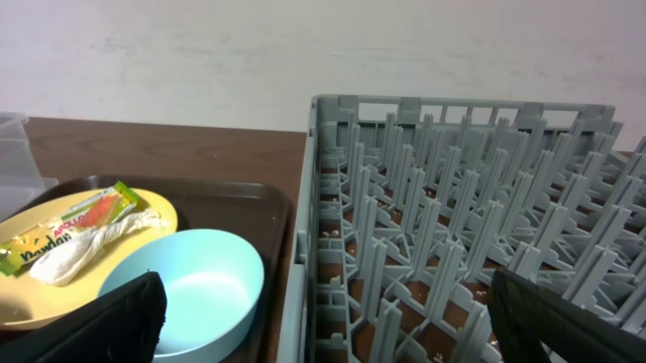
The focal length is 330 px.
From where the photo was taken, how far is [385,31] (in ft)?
1.725

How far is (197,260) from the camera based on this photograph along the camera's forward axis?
293 mm

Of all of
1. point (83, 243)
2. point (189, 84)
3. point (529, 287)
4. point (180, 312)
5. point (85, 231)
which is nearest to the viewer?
point (529, 287)

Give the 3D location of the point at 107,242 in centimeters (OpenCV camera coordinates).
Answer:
(-21.4, 6.3, 32.7)

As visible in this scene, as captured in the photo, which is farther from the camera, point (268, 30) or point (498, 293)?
point (268, 30)

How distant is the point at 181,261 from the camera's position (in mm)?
288

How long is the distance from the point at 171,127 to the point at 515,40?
61.4 centimetres

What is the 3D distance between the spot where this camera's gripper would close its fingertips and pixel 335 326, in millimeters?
187

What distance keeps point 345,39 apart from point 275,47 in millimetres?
118

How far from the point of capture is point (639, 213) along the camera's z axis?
40.9 cm

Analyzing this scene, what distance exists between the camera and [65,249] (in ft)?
0.971

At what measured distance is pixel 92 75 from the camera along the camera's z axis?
0.592m

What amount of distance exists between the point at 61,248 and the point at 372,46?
1.617 ft

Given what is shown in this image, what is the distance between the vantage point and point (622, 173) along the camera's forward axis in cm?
45.0

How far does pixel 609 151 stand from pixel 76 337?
0.628 m

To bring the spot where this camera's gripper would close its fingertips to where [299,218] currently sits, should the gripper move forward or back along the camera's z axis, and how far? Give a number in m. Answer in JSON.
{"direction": "forward", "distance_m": 0.140}

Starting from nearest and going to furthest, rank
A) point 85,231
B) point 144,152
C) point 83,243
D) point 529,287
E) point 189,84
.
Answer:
point 529,287 → point 83,243 → point 85,231 → point 144,152 → point 189,84

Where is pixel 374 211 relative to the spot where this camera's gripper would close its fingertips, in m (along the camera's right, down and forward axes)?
(0.046, -0.009, 0.179)

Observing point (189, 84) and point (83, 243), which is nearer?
point (83, 243)

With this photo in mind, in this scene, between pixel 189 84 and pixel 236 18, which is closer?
pixel 236 18

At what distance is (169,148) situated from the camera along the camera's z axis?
539 mm

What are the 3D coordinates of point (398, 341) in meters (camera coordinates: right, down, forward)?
(0.059, 0.122, 0.246)

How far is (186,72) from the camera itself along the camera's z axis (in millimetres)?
576

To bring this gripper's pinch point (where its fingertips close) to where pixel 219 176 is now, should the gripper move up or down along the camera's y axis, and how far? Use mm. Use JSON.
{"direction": "up", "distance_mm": 39}

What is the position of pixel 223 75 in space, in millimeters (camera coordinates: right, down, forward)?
(-169, -184, 575)

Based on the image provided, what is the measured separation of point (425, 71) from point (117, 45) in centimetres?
53.1

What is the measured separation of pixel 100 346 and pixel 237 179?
39.9cm
